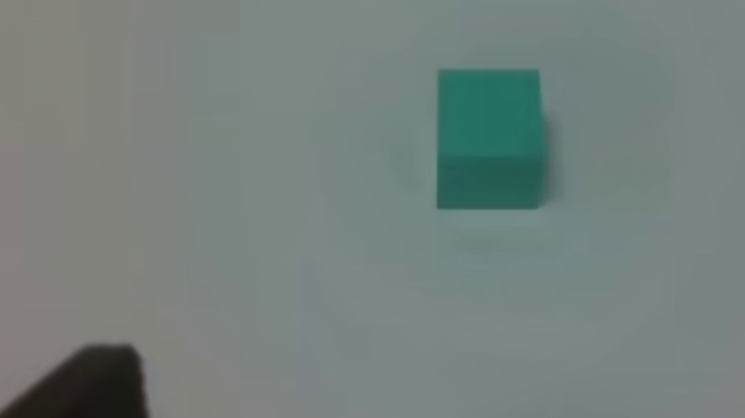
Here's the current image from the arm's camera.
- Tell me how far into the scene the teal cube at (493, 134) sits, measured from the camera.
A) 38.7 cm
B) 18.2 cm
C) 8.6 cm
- A
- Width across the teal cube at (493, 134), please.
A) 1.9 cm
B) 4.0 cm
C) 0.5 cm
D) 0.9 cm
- B
